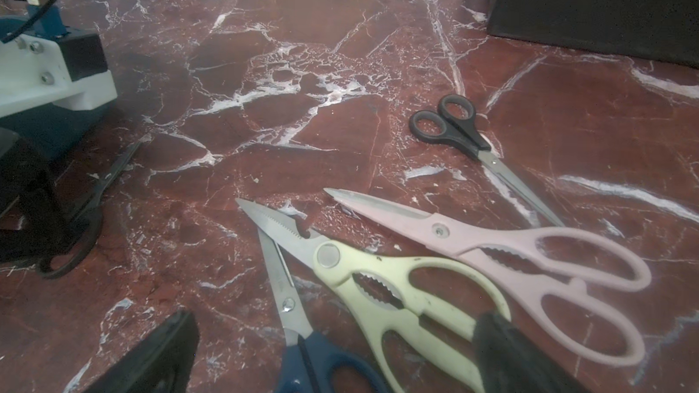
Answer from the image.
The end effector reaches the blue-handled scissors @ (306, 353) with its fingertips after moving 0.016 m to the left, 0.082 m down and 0.042 m forward.
Along the tool axis, the pink scissors @ (509, 253) sits beyond the tool tip by 0.092 m.
Measured left/right from the fingertips, the small black scissors @ (456, 131) sits 0.107 m to the right.
Right now, the cream scissors @ (396, 290) is 0.102 m from the gripper tips.
The along-axis distance from the fingertips to the small black scissors @ (456, 131) works out to 0.179 m.
In the left-right direction, the pink scissors @ (509, 253) is displaced from the claw by 0.120 m to the right.
